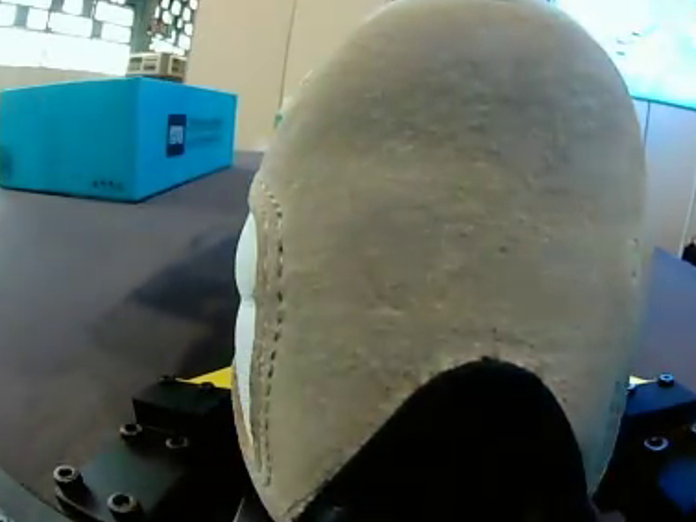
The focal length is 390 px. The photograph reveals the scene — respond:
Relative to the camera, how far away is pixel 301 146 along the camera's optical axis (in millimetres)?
65

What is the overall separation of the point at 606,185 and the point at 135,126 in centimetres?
44.6

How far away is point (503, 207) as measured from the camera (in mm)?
59

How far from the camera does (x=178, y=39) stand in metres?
5.159

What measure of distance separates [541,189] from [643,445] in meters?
0.064

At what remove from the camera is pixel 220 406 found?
0.288 ft

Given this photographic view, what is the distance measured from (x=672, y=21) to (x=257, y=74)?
244.0 centimetres

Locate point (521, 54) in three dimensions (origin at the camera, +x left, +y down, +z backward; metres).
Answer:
(-0.028, -0.034, -0.054)

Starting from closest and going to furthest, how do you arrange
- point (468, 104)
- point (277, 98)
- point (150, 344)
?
point (468, 104) < point (150, 344) < point (277, 98)

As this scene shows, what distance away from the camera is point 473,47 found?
5.5cm

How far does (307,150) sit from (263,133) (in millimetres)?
2555

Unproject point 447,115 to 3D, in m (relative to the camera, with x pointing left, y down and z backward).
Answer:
(-0.016, -0.024, -0.058)

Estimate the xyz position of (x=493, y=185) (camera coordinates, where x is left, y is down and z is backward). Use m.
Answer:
(-0.023, -0.012, -0.059)

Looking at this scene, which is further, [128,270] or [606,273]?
[128,270]

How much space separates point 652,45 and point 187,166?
1.969m

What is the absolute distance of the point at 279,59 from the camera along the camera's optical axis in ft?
7.370

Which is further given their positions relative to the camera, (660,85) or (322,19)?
(322,19)

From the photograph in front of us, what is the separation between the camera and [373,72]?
59mm

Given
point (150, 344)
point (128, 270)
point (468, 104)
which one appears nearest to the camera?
point (468, 104)

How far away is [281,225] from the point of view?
0.066 metres

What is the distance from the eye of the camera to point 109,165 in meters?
0.386

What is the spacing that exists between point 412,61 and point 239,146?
2.639 m

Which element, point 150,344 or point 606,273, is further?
point 150,344
